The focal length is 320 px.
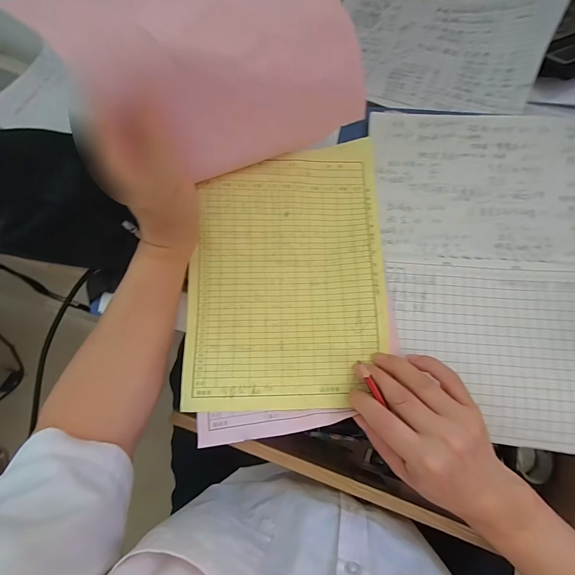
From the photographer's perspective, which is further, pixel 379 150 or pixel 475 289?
pixel 379 150

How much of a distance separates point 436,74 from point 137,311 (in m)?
0.446

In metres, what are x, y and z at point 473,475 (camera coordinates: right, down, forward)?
(0.141, 0.143, 0.244)

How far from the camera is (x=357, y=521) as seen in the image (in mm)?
298

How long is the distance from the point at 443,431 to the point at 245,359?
176 mm

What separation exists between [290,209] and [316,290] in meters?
0.089

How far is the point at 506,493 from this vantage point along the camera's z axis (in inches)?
9.87

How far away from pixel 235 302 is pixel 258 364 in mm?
66

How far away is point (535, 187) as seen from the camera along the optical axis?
0.341 metres

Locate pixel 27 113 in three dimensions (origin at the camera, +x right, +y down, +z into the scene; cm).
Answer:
(-32.8, -21.9, 40.2)

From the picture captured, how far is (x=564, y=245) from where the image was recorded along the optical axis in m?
0.321

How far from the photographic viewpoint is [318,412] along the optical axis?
0.296 meters

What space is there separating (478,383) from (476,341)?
38mm

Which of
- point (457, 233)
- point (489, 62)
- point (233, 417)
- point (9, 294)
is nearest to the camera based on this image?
point (233, 417)

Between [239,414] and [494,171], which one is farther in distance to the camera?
[494,171]

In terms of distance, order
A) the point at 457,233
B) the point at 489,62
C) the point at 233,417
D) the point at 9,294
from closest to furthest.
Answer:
the point at 233,417 → the point at 457,233 → the point at 489,62 → the point at 9,294

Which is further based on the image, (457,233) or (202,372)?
(457,233)

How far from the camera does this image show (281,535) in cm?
27.5

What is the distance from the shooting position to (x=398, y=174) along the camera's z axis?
35.7cm

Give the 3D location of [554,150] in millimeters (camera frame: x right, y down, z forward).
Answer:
(291, -149, 349)

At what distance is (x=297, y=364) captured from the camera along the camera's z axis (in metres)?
0.306

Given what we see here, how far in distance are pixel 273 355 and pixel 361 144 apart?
24.2cm

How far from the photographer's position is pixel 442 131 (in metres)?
0.367
